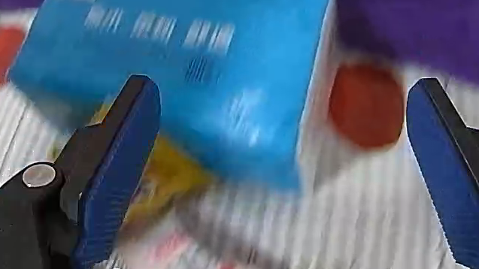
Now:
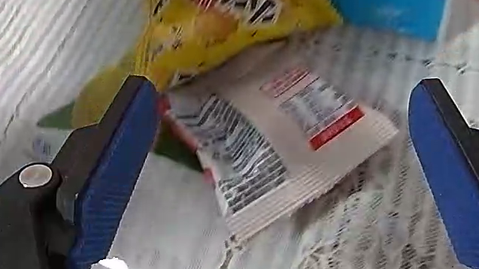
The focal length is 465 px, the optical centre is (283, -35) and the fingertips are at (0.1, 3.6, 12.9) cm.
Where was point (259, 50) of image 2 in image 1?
[143, 222]
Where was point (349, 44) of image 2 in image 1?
[225, 201]
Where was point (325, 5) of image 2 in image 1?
[200, 168]
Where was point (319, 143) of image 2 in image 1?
out of view
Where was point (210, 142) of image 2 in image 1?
out of view
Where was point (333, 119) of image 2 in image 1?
out of view
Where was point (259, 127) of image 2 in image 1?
out of view
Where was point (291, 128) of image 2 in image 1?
out of view
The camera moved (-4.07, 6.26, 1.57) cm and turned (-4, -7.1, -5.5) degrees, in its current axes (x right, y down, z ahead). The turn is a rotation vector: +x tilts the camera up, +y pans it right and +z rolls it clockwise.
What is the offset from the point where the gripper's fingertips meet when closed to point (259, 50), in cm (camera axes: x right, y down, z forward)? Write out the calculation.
In image 1: (143, 222)
Lens distortion: too large to triangulate
Depth ≈ 18.4 cm
Right of the camera = (x - centre x) · depth / focal length = (259 - 283) · 18.4 / 465 = -0.9 cm
Down from the camera = (y - centre y) · depth / focal length = (50 - (-35)) · 18.4 / 465 = 3.4 cm
From the fingertips = (right, down, depth) - fingertips = (-0.9, 3.4, 18.4) - (0.1, 3.6, 12.9) = (-1.0, -0.2, 5.5) cm
Would closing now pinch that exact spot? no
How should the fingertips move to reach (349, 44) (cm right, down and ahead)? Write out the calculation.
In image 1: (225, 201)
Lens distortion: too large to triangulate
Depth ≈ 20.0 cm
Right of the camera = (x - centre x) · depth / focal length = (349 - 283) · 20.0 / 465 = 2.8 cm
Down from the camera = (y - centre y) · depth / focal length = (44 - (-35)) · 20.0 / 465 = 3.4 cm
From the fingertips = (right, down, depth) - fingertips = (2.8, 3.4, 20.0) - (0.1, 3.6, 12.9) = (2.7, -0.2, 7.1) cm
Would closing now pinch that exact spot? no
